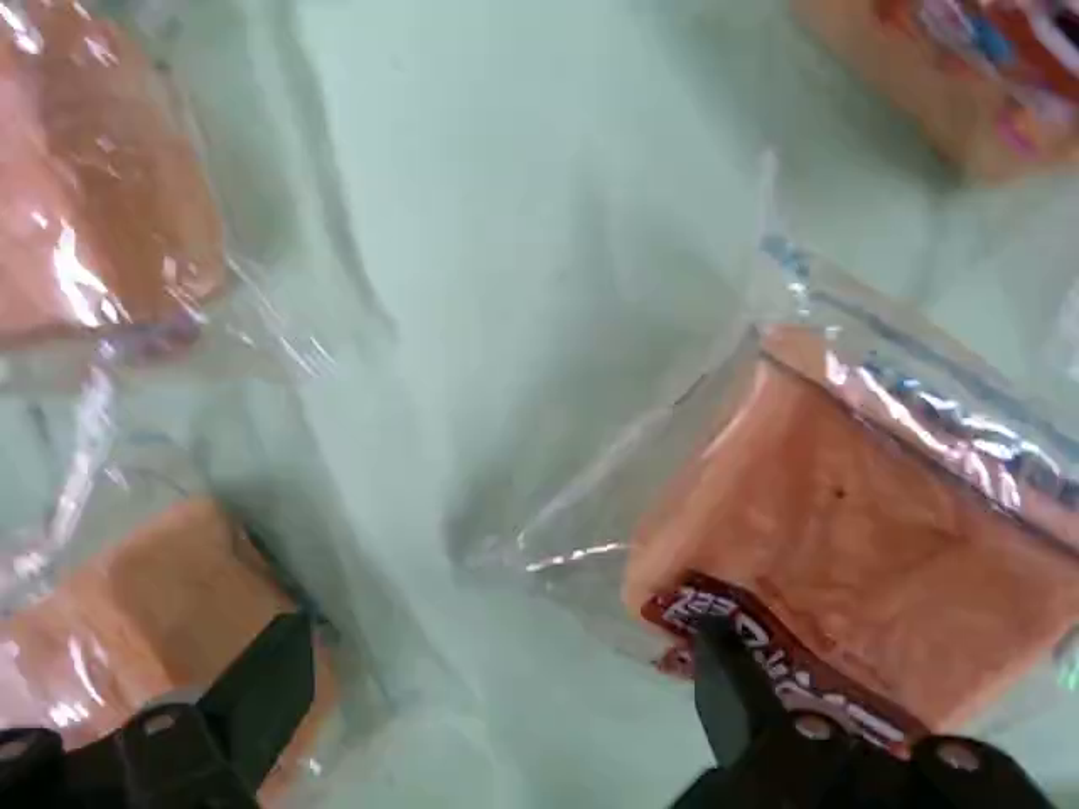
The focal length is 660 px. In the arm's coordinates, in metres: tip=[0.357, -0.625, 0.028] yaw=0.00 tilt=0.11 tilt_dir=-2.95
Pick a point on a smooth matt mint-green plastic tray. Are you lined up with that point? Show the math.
Smooth matt mint-green plastic tray: at (508, 253)
Where the gripper would land: (526, 576)
Error right in the picture ≈ -0.004 m
Error up in the picture ≈ 0.089 m
Picture right, in the arm's axes = (cos(yaw), sin(yaw)) = (cos(0.00), sin(0.00)) = (1.000, 0.000)
Picture up, in the arm's axes = (-sin(yaw), cos(yaw)) = (0.000, 1.000)
Move = error right * picture right + error up * picture up = -0.004 * (1.000, 0.000) + 0.089 * (0.000, 1.000) = (-0.004, 0.089) m
Target = tip + move = (0.357, -0.625) + (-0.004, 0.089) = (0.353, -0.536) m
Length of the move = sqrt((-0.004)^2 + 0.089^2) = 0.089 m
Lined up (within 0.02 m)? 0.089 >= 0.02, so no
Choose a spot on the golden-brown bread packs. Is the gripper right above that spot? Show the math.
Golden-brown bread packs: at (877, 575)
Where the gripper would land: (526, 576)
Error right in the picture ≈ 0.074 m
Error up in the picture ≈ 0.025 m
Picture right, in the arm's axes = (cos(yaw), sin(yaw)) = (cos(0.00), sin(0.00)) = (1.000, 0.000)
Picture up, in the arm's axes = (-sin(yaw), cos(yaw)) = (0.000, 1.000)
Move = error right * picture right + error up * picture up = 0.074 * (1.000, 0.000) + 0.025 * (0.000, 1.000) = (0.074, 0.025) m
Target = tip + move = (0.357, -0.625) + (0.074, 0.025) = (0.431, -0.600) m
Length of the move = sqrt(0.074^2 + 0.025^2) = 0.078 m
Lined up (within 0.02 m)? 0.078 >= 0.02, so no
